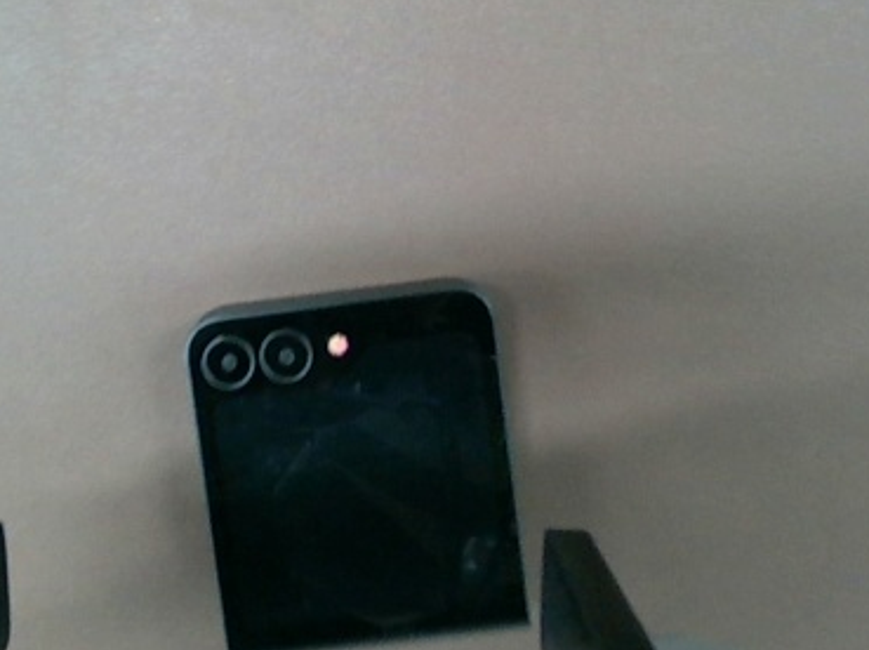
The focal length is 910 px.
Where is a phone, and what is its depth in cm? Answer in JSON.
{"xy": [349, 406], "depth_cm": 21.3}
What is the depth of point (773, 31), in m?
0.218
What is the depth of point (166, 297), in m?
0.222
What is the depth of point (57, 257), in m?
0.222
